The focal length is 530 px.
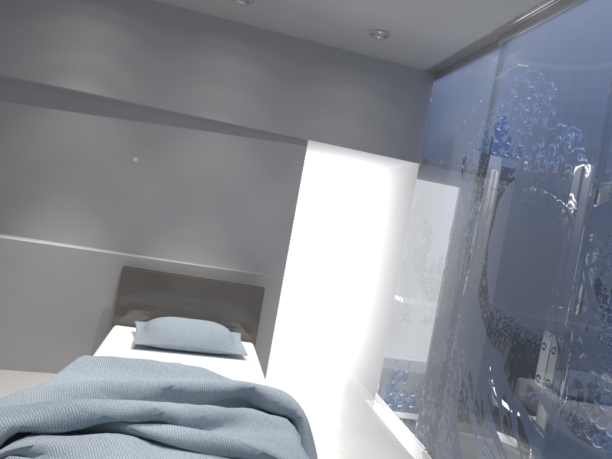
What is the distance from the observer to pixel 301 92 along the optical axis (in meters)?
4.11

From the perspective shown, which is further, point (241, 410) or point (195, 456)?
point (241, 410)

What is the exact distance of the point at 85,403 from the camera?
193 centimetres

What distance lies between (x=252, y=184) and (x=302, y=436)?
2.20 m

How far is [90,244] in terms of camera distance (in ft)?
12.8

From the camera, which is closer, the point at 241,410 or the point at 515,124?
the point at 241,410

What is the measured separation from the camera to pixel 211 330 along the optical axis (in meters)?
3.47

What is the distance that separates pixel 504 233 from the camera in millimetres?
2914

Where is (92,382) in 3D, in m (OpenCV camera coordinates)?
(-0.91, 0.65, 2.26)

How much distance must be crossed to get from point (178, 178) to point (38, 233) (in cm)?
107

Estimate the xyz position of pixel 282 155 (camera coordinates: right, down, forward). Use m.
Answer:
(-0.18, -0.58, 4.14)

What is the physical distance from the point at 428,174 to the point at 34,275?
9.70ft

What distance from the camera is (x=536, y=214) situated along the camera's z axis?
2658 mm

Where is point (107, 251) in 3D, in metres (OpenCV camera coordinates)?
(-1.44, 0.16, 3.84)

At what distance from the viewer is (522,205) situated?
2795 millimetres

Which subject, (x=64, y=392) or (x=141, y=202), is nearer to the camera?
(x=64, y=392)

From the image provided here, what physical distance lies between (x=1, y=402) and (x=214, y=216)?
2185 millimetres

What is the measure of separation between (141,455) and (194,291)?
2073 mm

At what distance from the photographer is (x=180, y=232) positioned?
403 cm

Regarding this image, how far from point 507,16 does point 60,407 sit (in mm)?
3010

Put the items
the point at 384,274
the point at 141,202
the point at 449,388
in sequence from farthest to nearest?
1. the point at 384,274
2. the point at 141,202
3. the point at 449,388

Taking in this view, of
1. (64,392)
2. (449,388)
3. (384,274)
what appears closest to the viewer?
(64,392)

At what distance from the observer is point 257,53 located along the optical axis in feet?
13.2
